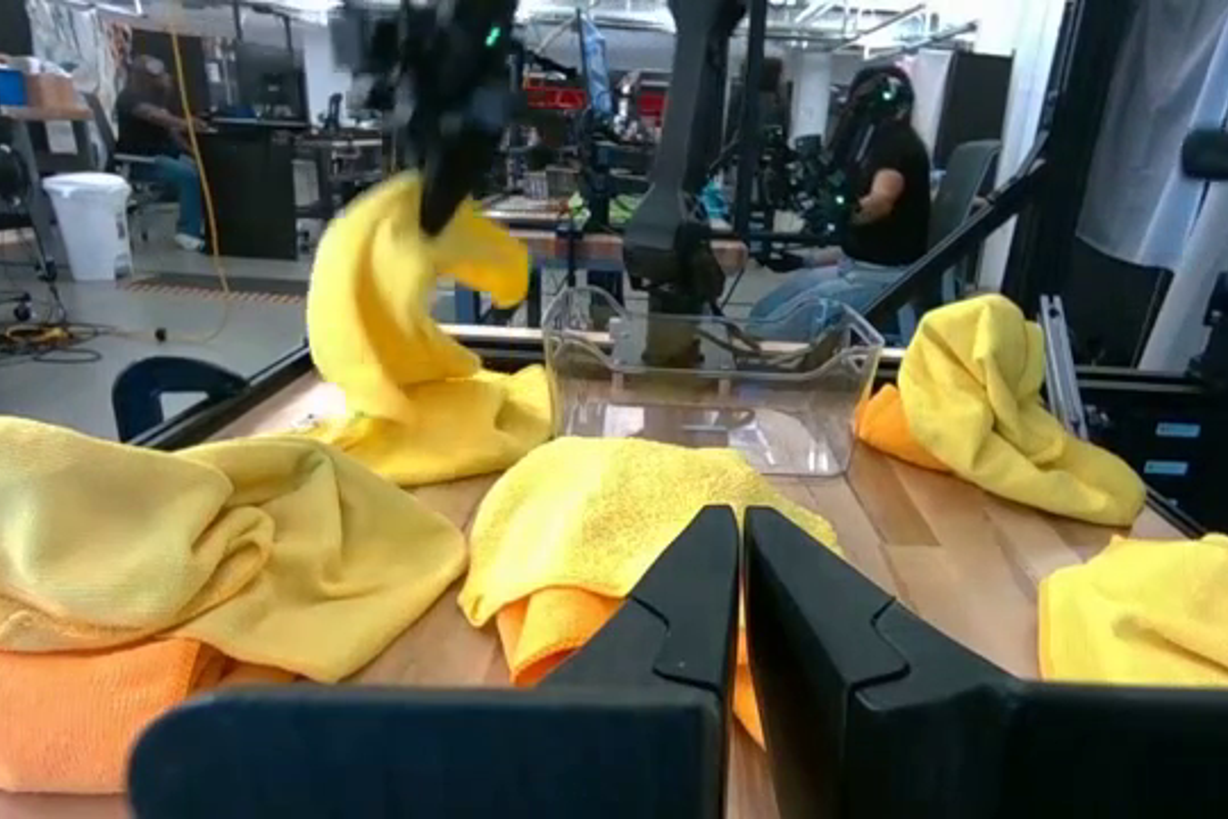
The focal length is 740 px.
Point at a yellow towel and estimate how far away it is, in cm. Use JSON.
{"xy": [242, 544], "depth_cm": 33.2}
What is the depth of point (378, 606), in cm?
36.9
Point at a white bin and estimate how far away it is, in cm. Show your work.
Pixel: (89, 194)
Edges: (85, 173), (89, 277)
Size in the image = sqrt((89 - 85)^2 + (277 - 173)^2) = 104 px
Actual size ≈ 52.1 cm
Depth = focal length * actual size / size in the image = 740 * 52.1 / 104 = 370.7 cm
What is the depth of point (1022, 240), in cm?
74.1
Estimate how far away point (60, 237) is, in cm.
365.4
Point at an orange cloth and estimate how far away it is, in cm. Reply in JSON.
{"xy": [48, 713], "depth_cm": 26.2}
